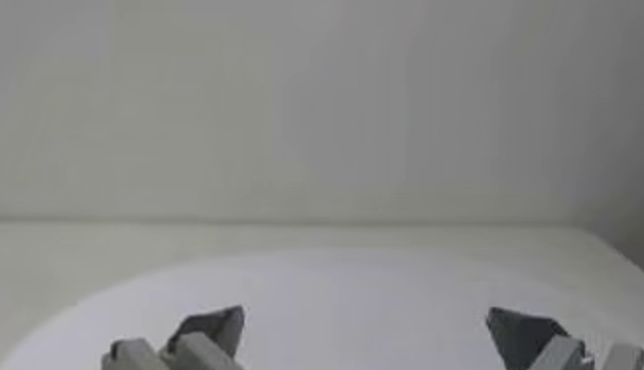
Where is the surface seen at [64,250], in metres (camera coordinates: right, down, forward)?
(-0.226, 0.057, 0.572)

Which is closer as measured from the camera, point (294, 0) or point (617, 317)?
point (617, 317)

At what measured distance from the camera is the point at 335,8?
0.604 m

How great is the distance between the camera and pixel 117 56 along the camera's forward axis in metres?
0.619

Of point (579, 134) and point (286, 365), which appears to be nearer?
point (286, 365)

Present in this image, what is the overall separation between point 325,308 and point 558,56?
357 millimetres

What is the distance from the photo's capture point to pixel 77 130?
0.638m

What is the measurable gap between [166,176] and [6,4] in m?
0.219

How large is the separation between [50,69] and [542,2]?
47.5cm

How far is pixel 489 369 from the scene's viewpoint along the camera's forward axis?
36.4 centimetres

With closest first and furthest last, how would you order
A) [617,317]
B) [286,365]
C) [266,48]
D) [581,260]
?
[286,365] → [617,317] → [581,260] → [266,48]

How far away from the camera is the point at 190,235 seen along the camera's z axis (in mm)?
619

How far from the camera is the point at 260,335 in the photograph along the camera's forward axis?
0.393 meters

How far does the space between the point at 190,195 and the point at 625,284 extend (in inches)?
15.98

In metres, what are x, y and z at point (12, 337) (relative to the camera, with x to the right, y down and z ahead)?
(-0.192, 0.095, 0.407)

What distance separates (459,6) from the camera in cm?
60.2

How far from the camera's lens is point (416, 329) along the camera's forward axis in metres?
0.406

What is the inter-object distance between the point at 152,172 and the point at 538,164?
1.265ft

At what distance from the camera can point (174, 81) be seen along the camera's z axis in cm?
62.4

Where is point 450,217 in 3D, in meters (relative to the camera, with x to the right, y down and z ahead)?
(0.131, 0.033, 0.655)

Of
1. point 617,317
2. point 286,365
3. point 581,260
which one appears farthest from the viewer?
point 581,260

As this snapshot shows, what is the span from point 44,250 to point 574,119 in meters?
0.510

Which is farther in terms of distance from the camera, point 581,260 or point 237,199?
point 237,199
